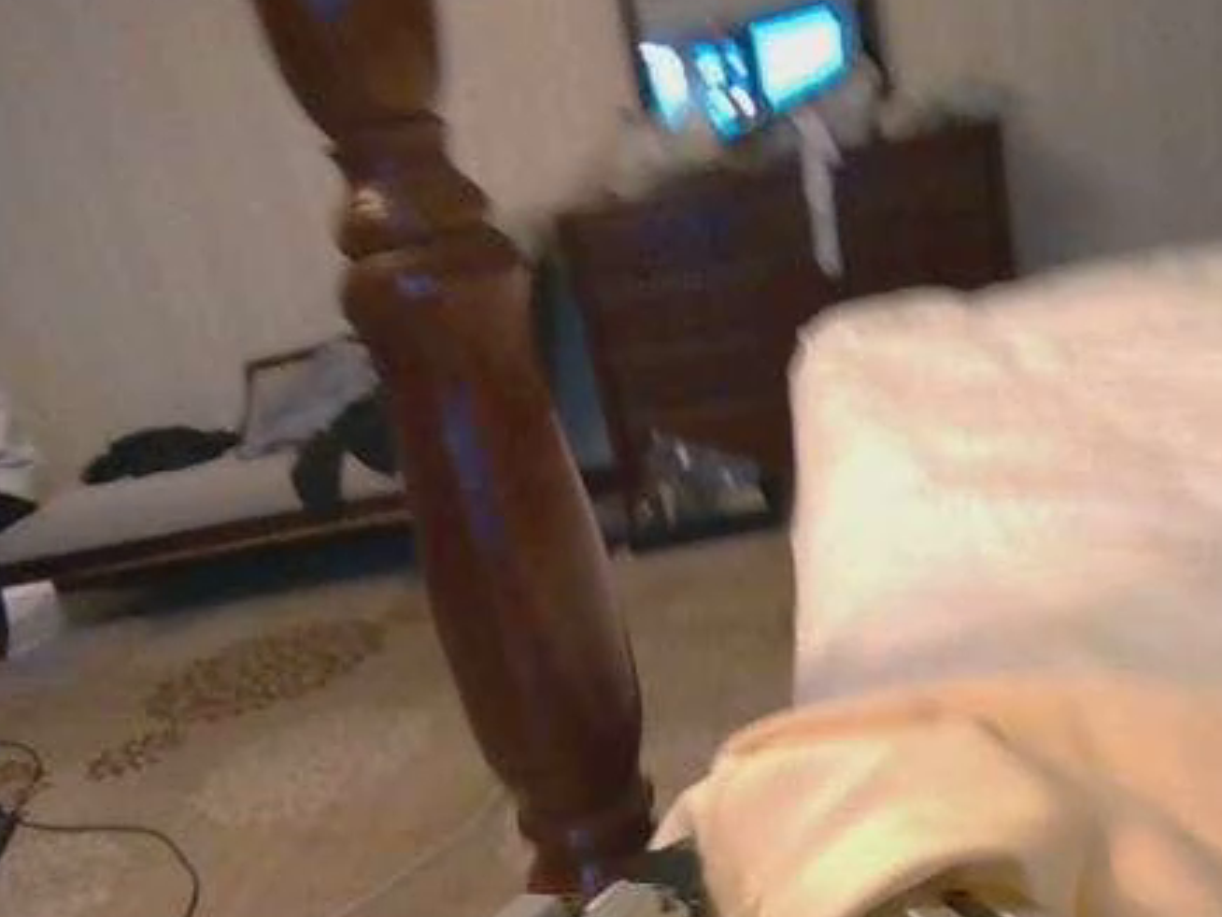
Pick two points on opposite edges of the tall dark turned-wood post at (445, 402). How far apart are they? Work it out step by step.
Real size ≈ 7.7 cm
Endpoints: (394, 418), (541, 374)
Apparent size = √((541 − 394)² + (418 − 374)²) = 153 px
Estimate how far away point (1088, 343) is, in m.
1.09
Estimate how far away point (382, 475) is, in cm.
290.3
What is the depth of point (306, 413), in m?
3.35
